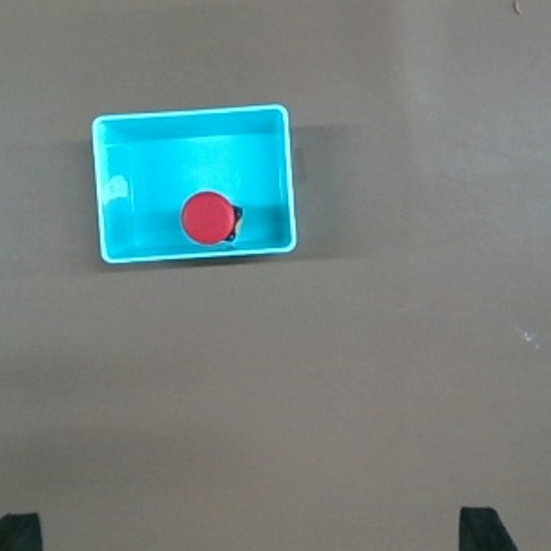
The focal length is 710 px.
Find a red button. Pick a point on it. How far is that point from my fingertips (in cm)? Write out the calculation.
Where the fingertips would meet: pixel (255, 527), depth ~ 16.4 cm
Red button: pixel (207, 216), depth ~ 50.7 cm
Forward = object depth - fingertip depth = 50.7 - 16.4 = 34.3 cm
Right of the fingertips ~ -5.6 cm
Down from the fingertips ~ -9.3 cm
Distance = sqrt(forward**2 + right**2 + down**2) = sqrt(34.3**2 + (-5.6)**2 + (-9.3)**2) = 36.0 cm
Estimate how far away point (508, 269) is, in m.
0.590
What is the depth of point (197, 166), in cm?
58.6
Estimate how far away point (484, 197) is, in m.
0.589
